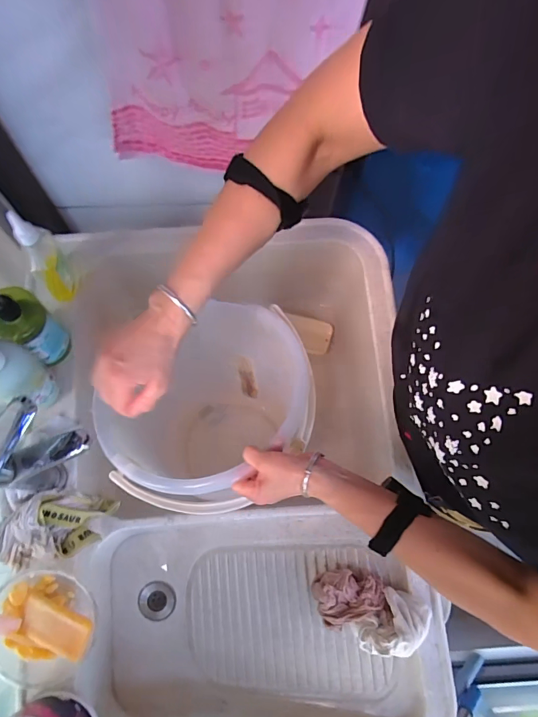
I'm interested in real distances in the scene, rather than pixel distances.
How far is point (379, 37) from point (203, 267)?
0.21 m

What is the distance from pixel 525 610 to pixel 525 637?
0.03 m

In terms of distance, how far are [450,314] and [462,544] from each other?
222 mm

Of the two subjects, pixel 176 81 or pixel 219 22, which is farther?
pixel 176 81

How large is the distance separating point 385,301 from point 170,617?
0.65m

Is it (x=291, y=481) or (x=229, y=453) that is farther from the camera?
(x=229, y=453)

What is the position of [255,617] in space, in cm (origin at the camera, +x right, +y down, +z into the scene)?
(-2.2, 42.4, 57.6)

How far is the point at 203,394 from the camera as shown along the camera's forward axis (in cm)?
81.8

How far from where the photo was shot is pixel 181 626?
0.60 metres

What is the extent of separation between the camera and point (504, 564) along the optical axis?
1.078ft

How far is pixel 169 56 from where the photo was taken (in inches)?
20.02

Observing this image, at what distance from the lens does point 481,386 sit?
0.27 m

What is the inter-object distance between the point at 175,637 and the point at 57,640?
0.706ft

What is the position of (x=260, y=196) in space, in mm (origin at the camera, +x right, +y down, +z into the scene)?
(-9, -138, 387)

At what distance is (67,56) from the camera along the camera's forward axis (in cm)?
53.6

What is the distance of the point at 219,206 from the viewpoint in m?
0.39

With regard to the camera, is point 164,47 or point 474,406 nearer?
point 474,406

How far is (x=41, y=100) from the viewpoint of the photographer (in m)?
0.59

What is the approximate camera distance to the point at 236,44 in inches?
19.83

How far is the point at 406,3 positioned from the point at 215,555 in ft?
2.19

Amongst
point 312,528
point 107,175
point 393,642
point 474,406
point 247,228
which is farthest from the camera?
point 107,175

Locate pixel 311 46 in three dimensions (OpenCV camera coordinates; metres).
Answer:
(0.045, -0.336, 0.514)

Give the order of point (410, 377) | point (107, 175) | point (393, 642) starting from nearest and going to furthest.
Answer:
point (410, 377), point (393, 642), point (107, 175)
